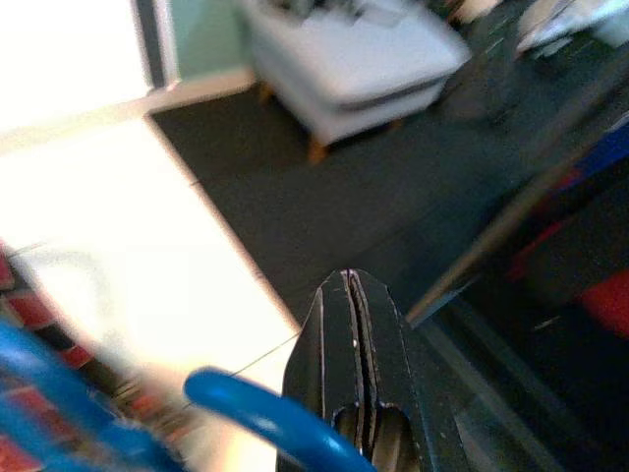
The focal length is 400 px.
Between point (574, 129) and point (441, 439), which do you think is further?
point (574, 129)

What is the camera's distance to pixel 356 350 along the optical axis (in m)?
0.075

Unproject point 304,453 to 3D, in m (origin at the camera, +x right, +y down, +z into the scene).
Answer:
(-0.002, 0.034, 0.061)

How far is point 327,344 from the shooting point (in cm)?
7.8

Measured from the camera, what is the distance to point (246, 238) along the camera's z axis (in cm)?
109.8

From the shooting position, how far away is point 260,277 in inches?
41.30

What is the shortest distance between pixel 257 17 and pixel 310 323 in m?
1.221

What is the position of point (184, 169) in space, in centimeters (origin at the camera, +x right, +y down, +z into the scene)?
(-39.5, -18.6, 120.5)

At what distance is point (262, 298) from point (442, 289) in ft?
1.897

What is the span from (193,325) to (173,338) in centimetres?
5.2

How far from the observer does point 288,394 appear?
0.075 m

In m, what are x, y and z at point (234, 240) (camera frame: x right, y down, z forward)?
(-0.220, 0.026, 1.097)

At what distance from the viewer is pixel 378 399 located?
0.067 metres

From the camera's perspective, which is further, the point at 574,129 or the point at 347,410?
the point at 574,129

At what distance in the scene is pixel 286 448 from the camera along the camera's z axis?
0.203 feet

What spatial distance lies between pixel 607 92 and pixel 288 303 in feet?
2.724

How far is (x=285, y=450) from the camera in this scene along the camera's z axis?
62mm

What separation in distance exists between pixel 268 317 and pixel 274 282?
0.092 meters

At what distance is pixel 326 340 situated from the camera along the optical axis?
7.9 centimetres

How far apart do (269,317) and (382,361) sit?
0.955 m
